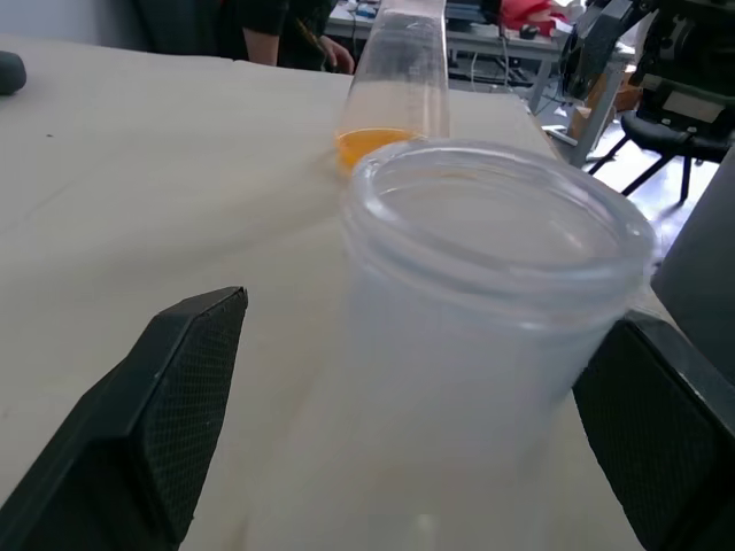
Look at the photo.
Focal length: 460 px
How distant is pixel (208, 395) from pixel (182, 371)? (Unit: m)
approx. 0.011 m
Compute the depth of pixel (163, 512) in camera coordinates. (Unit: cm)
approx. 6.2 cm
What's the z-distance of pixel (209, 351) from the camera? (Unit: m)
approx. 0.076 m
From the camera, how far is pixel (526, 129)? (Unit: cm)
approx. 52.1 cm
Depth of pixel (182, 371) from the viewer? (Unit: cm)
approx. 6.6 cm
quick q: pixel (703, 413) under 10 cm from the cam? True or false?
true
